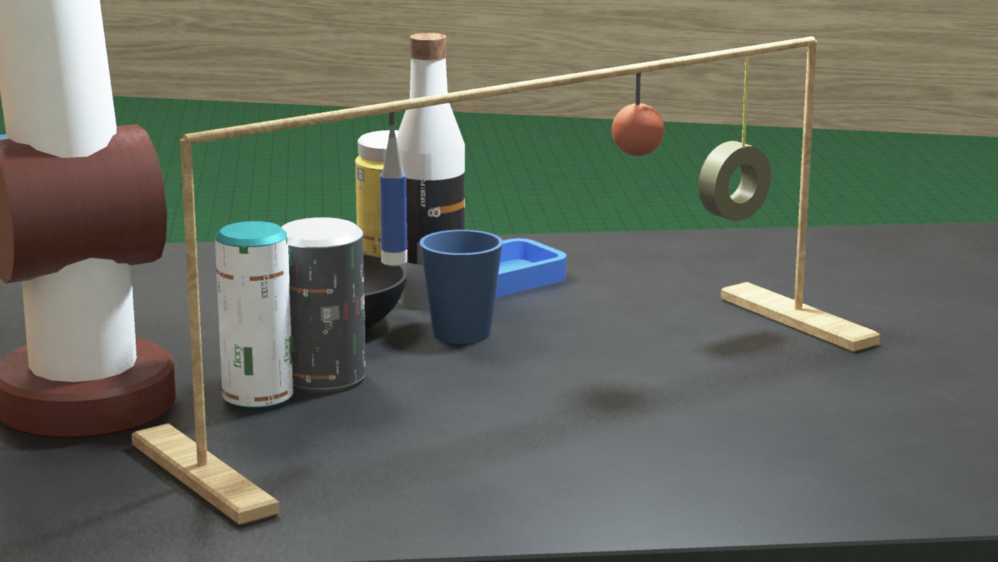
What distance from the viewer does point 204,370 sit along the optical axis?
1532mm

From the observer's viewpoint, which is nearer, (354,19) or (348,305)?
(348,305)

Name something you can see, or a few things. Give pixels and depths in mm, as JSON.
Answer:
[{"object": "can", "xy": [254, 314], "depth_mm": 1425}, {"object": "marker", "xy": [393, 206], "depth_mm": 1357}]

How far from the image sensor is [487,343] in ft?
5.221

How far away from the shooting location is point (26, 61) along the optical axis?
136.4cm

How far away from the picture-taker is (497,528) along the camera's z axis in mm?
1263

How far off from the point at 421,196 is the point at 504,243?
0.534 ft

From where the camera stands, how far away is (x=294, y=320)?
147.1 cm

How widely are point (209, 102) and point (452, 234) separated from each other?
3.865m

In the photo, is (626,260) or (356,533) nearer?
(356,533)

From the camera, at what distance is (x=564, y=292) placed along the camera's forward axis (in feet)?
5.628

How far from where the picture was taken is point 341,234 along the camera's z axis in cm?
146.2

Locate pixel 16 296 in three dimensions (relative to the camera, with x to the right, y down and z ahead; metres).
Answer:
(-0.422, 0.013, 1.702)

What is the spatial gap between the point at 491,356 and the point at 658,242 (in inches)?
13.56

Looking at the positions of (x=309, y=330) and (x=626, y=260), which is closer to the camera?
(x=309, y=330)

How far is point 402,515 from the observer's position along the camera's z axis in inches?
50.47

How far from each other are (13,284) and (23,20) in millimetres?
427

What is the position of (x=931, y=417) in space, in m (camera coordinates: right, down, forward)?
(0.320, 0.101, 1.443)
